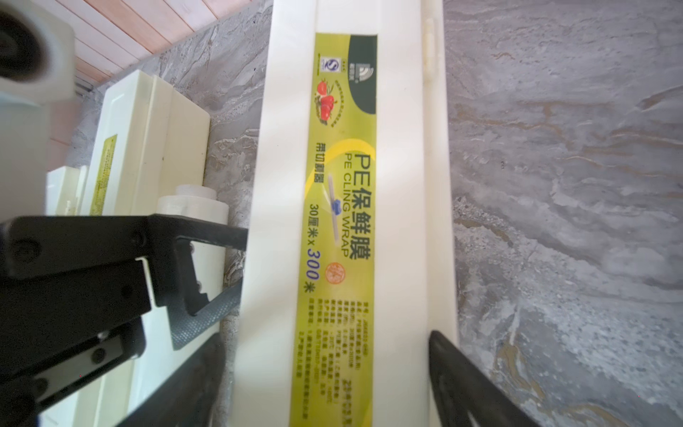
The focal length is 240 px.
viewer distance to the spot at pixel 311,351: 9 cm
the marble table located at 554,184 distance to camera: 16 cm
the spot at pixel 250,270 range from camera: 10 cm
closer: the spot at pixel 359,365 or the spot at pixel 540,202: the spot at pixel 359,365
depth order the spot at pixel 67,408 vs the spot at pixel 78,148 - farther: the spot at pixel 78,148
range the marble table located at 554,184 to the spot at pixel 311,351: 18 cm
